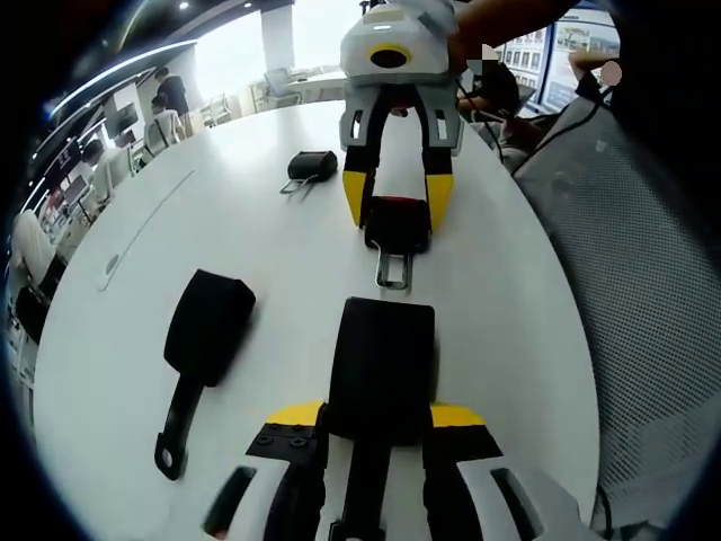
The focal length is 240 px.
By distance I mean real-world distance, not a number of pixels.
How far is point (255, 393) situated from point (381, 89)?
9.59 inches

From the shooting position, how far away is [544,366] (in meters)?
0.127

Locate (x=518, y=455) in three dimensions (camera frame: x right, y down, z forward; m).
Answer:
(0.087, 0.099, 0.096)

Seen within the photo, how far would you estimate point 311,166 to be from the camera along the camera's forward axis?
23.4 centimetres

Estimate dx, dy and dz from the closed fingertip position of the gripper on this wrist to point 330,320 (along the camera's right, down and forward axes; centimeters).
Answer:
(-3.0, -3.8, 3.5)

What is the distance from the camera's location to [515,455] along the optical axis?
97mm

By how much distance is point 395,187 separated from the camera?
23.6cm

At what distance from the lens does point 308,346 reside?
14.1 cm

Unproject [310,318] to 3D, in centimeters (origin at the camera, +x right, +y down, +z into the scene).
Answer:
(-4.1, 1.9, 15.2)

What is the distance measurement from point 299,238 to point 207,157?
1.337 feet

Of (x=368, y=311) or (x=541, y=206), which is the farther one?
(x=541, y=206)

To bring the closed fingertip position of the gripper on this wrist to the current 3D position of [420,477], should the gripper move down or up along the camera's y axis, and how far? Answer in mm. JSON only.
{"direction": "down", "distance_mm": 42}

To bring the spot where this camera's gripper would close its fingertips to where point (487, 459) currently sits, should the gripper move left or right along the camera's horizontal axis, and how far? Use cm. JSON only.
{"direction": "right", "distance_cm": 3.3}

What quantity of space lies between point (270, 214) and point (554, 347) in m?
0.276

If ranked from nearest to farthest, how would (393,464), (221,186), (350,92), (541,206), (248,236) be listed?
(393,464)
(350,92)
(248,236)
(541,206)
(221,186)

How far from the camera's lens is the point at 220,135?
1.505 feet

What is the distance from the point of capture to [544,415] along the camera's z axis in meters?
0.108

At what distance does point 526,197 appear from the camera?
0.248m

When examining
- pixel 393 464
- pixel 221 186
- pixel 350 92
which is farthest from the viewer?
pixel 221 186

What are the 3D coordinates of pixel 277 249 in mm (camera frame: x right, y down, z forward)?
(-80, -33, 188)

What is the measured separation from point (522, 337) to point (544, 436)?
0.237 ft

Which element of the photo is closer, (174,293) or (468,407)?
(468,407)

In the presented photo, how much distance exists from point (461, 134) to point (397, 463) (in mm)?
229

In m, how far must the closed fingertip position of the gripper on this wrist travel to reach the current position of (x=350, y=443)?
0.029

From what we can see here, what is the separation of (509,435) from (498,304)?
0.091 meters

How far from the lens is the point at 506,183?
0.837 feet

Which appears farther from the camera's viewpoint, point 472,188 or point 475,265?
point 472,188
